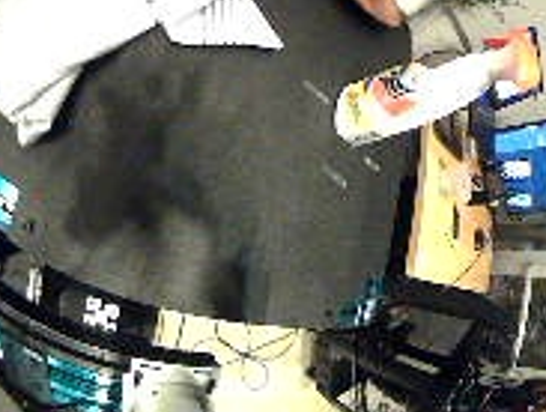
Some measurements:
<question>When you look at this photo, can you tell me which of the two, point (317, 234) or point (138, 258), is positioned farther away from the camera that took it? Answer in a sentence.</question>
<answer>Of point (317, 234) and point (138, 258), the more distant from the viewpoint is point (317, 234).</answer>
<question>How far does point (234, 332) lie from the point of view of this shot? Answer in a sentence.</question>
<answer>From the viewpoint of this photo, point (234, 332) is 1134 mm away.</answer>
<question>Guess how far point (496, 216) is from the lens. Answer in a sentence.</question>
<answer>Judging by eye, point (496, 216) is 1185 mm from the camera.</answer>
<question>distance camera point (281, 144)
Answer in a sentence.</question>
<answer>The camera is separated from point (281, 144) by 274 mm.</answer>
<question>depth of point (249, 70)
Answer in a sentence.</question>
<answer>Judging by eye, point (249, 70) is 252 mm from the camera.</answer>
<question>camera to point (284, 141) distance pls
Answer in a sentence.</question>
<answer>Point (284, 141) has a depth from the camera of 277 mm.</answer>
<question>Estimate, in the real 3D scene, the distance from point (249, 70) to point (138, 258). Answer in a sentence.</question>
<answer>The Euclidean distance from point (249, 70) to point (138, 258) measures 241 mm.</answer>
